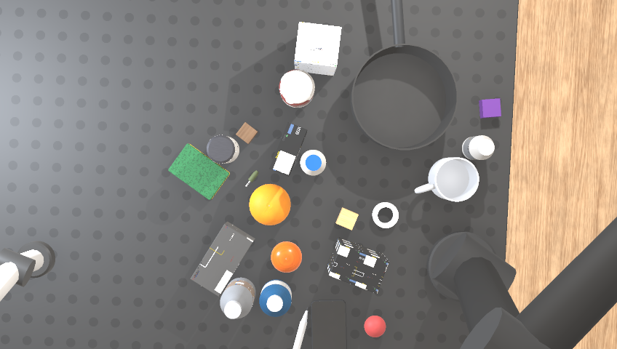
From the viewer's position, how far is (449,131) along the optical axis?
6.345 ft

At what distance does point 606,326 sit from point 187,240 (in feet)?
4.251

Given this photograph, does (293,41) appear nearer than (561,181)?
Yes

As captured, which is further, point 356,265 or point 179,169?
point 179,169

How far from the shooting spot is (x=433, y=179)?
1861 millimetres

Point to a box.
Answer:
(288,149)

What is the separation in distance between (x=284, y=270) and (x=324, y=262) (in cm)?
9.2

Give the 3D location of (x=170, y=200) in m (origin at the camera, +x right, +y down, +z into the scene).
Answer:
(-0.274, 0.051, 1.932)

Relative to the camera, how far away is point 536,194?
2.631m

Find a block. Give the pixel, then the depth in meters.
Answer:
[490,108], 1.899 meters

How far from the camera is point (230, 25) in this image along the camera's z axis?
75.89 inches

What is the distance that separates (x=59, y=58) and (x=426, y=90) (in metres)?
0.731

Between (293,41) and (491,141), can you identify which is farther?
(293,41)

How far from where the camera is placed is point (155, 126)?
1930 mm

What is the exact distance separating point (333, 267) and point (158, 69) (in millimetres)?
533

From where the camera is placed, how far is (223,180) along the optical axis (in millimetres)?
1905

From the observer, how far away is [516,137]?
8.622ft

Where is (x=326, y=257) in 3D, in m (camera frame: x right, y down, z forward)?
(0.036, 0.165, 1.936)

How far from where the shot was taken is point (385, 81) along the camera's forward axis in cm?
192.8
